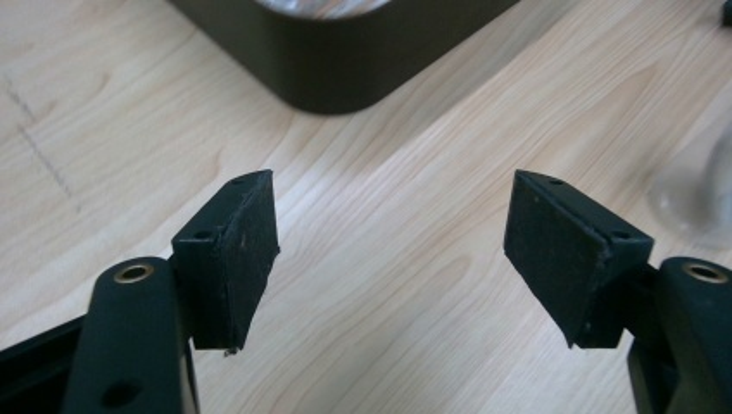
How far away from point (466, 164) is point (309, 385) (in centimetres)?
13.4

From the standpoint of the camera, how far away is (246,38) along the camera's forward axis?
197 millimetres

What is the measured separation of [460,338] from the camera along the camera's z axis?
16.2cm

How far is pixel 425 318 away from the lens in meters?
0.166

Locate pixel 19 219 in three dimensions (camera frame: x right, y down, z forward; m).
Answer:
(-0.168, 0.006, 0.181)

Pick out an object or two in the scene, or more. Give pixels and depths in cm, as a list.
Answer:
- box (337, 59): 18.0 cm

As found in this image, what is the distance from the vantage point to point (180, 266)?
0.073 metres

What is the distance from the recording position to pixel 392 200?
192 millimetres

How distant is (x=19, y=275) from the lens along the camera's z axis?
168mm

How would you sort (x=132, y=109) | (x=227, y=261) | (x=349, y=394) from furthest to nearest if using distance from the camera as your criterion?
(x=132, y=109) → (x=349, y=394) → (x=227, y=261)

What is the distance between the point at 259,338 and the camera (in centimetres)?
16.0

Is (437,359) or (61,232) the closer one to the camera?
(437,359)

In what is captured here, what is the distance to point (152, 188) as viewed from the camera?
7.52 inches

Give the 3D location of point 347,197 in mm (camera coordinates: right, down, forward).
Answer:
(-9, -5, 193)

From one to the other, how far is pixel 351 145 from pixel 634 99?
17.9 cm

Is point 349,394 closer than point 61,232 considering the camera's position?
Yes

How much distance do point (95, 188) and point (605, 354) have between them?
25.4cm

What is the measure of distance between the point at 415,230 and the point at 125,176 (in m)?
0.152
